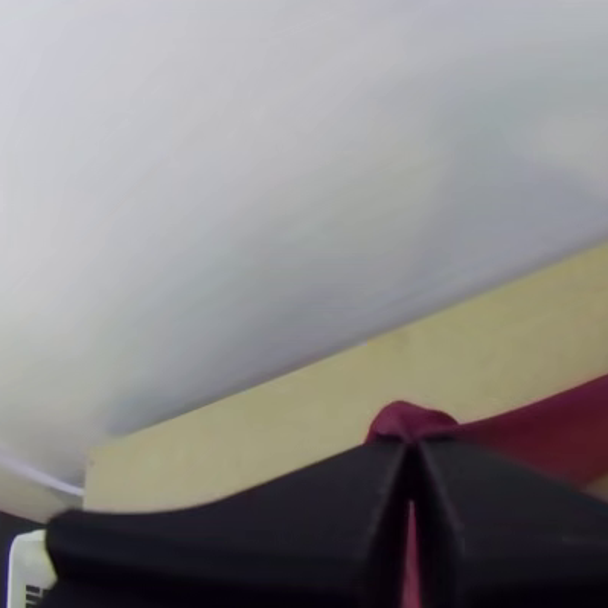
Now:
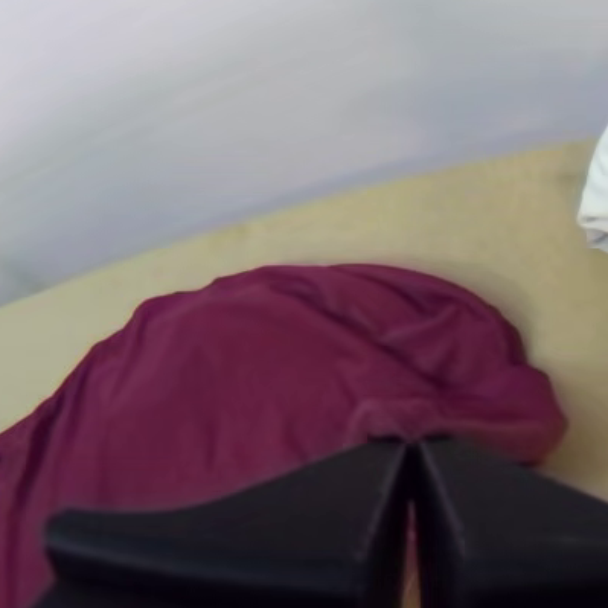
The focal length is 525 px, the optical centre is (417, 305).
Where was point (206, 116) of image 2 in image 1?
[333, 221]
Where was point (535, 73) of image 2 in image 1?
out of view
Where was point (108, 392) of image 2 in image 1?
hidden
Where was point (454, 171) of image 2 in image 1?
[606, 246]
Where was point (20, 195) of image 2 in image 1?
[142, 319]
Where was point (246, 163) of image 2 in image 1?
[381, 258]
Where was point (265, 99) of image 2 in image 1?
[394, 196]
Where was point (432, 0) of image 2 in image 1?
[551, 71]
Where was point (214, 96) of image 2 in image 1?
[339, 202]
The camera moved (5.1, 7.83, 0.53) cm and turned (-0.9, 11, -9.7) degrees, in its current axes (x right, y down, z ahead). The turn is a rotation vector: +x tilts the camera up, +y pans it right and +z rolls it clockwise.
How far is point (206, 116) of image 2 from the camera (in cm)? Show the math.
Same point in image 1: (333, 221)
Lens distortion: too large to triangulate
Estimated depth ≈ 46.1 cm
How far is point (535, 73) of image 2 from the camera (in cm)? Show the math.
Same point in image 1: out of view, so can't triangulate
Estimated depth ≈ 45.3 cm
